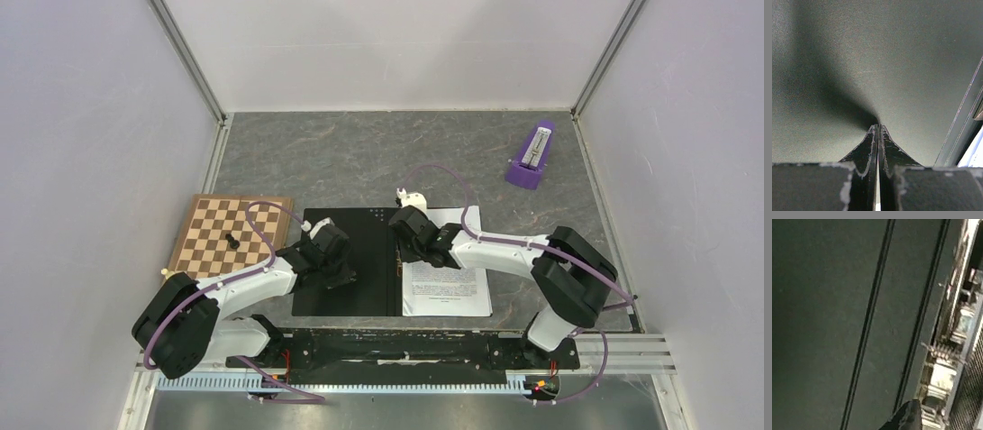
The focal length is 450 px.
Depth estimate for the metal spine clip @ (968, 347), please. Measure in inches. 6.4 inches
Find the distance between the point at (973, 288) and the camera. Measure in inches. 6.4 inches
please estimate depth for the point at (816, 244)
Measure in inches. 7.1 inches
